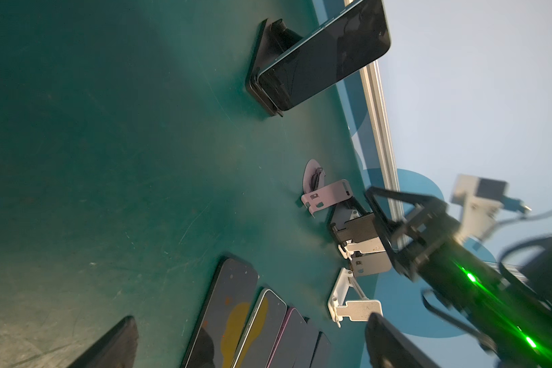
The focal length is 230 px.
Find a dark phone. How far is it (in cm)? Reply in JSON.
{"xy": [349, 41], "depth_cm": 24.6}
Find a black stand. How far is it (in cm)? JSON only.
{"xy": [275, 39], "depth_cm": 33.2}
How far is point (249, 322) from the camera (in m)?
0.304
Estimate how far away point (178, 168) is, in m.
0.229
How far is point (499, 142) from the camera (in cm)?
47.5
